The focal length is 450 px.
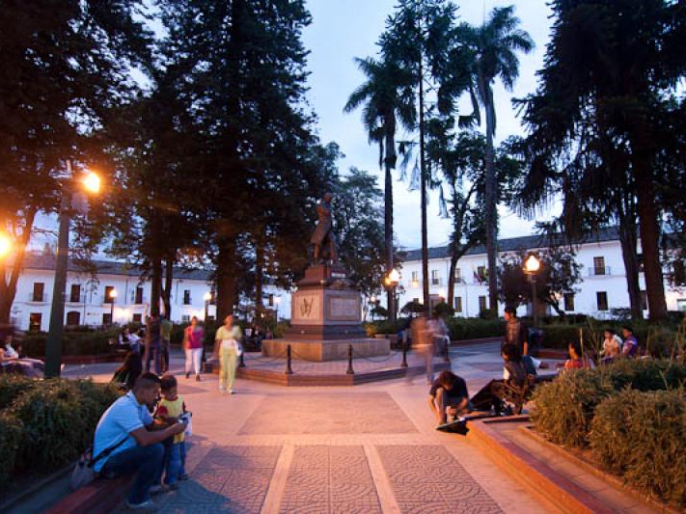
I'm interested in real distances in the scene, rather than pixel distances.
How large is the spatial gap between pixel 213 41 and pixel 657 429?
73.7 ft

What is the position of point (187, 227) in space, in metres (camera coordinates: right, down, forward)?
(-7.81, -1.50, 22.14)

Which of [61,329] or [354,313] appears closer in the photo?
[61,329]

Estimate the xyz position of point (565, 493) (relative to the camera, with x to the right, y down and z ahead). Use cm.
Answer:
(194, 206, 393)

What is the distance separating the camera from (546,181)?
20.6m

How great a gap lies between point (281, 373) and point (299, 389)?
3.52 ft

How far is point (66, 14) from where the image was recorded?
8764mm

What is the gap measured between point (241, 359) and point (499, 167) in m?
31.5

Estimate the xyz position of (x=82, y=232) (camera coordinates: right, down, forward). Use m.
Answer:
(-12.75, -1.18, 21.42)

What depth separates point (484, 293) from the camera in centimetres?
5841

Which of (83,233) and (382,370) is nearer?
(382,370)

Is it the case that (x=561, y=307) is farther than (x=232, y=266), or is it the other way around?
(x=561, y=307)

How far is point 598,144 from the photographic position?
17.7 m

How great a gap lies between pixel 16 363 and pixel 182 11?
17613 millimetres

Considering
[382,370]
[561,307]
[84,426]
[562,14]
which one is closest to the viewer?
[84,426]

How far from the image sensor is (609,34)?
55.4ft

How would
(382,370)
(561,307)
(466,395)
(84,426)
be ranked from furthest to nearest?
(561,307) → (382,370) → (466,395) → (84,426)

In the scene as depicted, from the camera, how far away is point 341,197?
3807cm

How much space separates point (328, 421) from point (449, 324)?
1861cm

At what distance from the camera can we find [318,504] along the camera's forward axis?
404cm

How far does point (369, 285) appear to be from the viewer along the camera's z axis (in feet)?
133

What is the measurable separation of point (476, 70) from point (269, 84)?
52.3 feet

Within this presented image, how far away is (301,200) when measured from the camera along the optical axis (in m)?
21.7
